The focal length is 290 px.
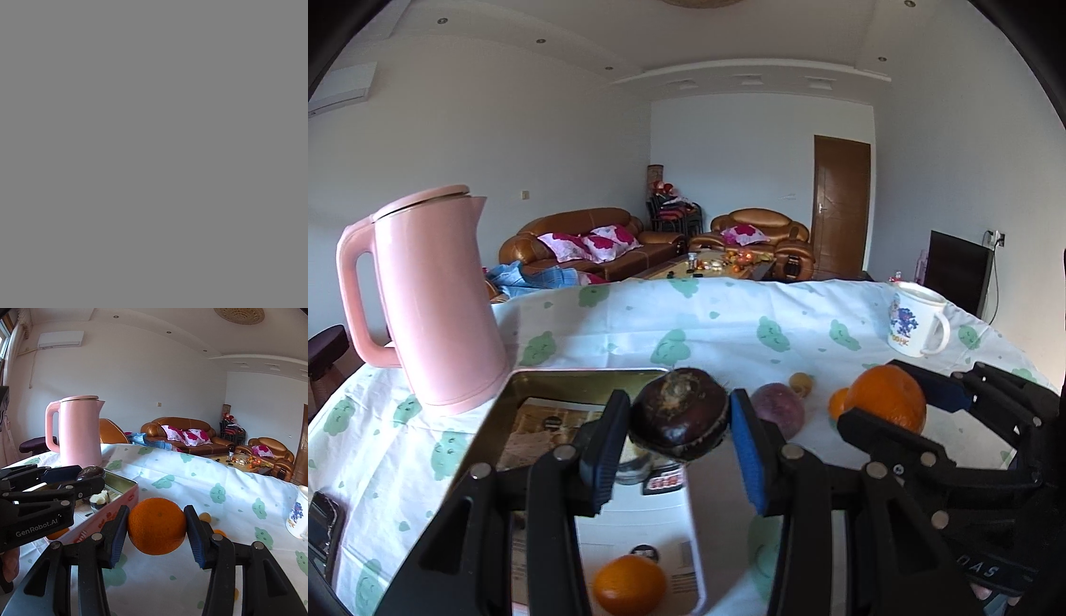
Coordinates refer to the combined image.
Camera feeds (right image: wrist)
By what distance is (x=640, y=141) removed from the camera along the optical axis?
152.68 inches

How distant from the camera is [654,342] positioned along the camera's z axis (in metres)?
0.371

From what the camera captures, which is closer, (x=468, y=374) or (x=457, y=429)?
(x=457, y=429)

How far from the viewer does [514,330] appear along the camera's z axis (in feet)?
1.177

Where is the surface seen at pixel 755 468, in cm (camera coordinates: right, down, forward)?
(2.2, 4.2, 7.5)

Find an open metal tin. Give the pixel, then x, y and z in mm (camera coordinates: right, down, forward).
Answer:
(592, 374), at (-75, 44, 245)

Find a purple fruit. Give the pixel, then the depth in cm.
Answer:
(777, 407), 20.6 cm

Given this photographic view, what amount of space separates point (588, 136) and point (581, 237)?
1558 millimetres

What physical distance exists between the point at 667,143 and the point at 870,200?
3.244 meters

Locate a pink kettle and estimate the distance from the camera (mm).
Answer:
[436,303], 205 mm

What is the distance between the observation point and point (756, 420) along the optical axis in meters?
0.093

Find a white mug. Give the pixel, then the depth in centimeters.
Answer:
(914, 324), 31.8 centimeters

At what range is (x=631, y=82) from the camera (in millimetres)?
3000

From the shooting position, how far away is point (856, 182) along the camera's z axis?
3248 mm

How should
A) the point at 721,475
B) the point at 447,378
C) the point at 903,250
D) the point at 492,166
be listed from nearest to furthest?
the point at 721,475 < the point at 447,378 < the point at 492,166 < the point at 903,250

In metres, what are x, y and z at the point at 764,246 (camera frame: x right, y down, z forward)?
(1.011, -0.922, 3.237)

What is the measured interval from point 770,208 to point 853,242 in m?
1.352

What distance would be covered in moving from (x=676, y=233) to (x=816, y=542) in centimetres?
377.2

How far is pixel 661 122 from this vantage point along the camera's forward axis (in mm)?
3901

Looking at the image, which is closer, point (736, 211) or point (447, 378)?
point (447, 378)

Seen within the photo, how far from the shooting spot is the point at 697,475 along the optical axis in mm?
196
